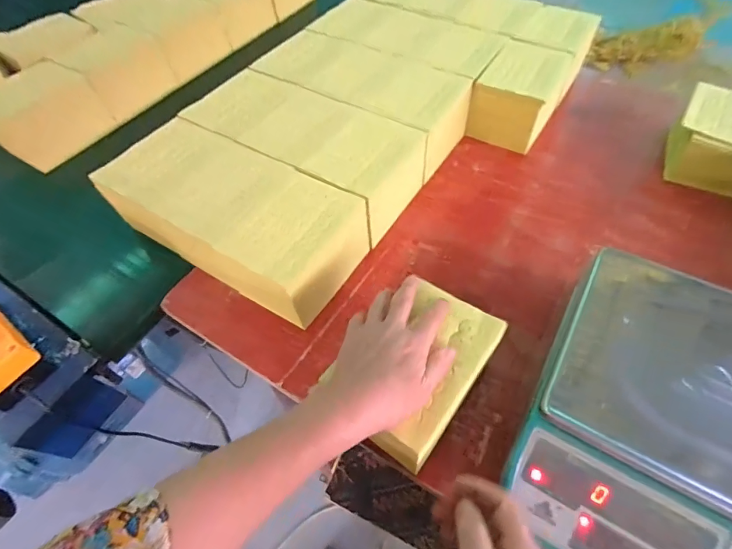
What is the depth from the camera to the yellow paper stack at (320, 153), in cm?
67.0
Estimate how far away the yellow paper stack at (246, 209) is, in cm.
59.1
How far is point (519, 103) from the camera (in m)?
0.694
